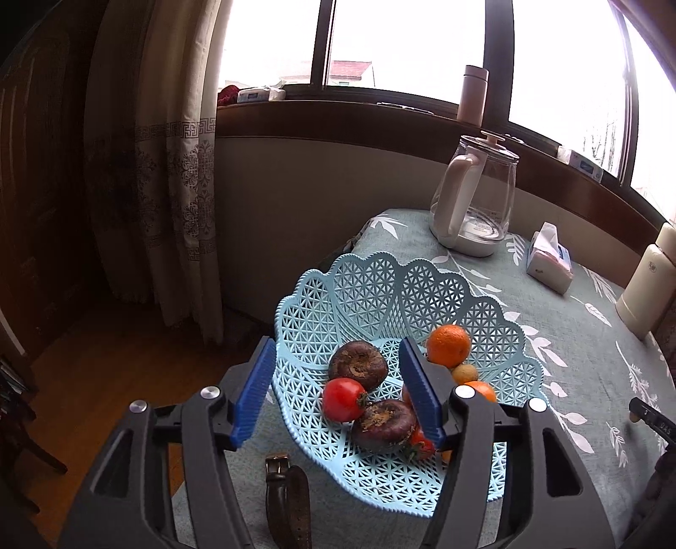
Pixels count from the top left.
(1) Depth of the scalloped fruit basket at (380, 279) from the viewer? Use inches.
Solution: 9.3 in
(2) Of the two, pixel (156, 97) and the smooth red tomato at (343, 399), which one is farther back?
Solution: Pixel (156, 97)
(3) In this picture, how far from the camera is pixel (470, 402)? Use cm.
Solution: 6.7 cm
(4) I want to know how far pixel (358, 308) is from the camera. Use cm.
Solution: 22.6 cm
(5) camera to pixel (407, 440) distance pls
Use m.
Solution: 0.126 m
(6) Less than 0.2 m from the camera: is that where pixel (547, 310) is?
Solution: No
